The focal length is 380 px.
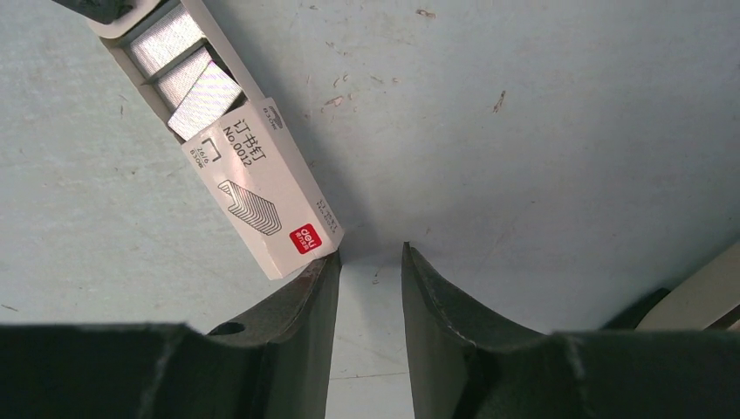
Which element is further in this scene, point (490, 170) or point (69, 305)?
point (69, 305)

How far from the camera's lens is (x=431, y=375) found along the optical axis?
0.075 meters

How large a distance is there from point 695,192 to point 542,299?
2.68 inches

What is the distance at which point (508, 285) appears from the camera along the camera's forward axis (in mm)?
156

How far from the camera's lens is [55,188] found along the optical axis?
0.473 feet

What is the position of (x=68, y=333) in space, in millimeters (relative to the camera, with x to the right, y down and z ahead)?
(-28, 11, 34)

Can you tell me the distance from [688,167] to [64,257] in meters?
0.247

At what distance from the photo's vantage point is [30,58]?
12.4cm

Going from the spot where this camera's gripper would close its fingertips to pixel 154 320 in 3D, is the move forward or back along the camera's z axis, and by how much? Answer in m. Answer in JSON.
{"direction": "forward", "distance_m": 0.021}

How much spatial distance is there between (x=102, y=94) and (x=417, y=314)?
0.421 ft

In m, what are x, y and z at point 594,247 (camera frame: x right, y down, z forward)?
(0.088, 0.015, 0.148)

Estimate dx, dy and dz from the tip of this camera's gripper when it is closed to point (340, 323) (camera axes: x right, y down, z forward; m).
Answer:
(-0.013, 0.034, 0.018)

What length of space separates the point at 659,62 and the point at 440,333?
0.384ft

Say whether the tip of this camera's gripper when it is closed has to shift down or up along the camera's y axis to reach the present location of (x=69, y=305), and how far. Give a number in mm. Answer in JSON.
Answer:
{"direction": "down", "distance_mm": 27}

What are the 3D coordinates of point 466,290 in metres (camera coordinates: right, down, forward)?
(0.039, 0.034, 0.158)

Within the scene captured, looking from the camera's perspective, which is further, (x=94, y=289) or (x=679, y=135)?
(x=94, y=289)

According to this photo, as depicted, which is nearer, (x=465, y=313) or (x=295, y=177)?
(x=465, y=313)

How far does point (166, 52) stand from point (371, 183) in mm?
77

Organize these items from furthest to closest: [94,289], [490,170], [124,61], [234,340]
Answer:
[94,289]
[490,170]
[124,61]
[234,340]

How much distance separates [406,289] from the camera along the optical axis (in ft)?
0.420

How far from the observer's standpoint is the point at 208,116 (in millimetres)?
114

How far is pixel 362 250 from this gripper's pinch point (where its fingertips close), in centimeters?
0.3

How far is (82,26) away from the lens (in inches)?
4.71

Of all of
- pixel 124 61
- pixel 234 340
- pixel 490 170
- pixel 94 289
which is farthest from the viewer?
pixel 94 289

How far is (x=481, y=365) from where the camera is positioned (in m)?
0.046

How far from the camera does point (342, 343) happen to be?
0.172 m

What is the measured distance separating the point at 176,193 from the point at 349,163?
0.068 m
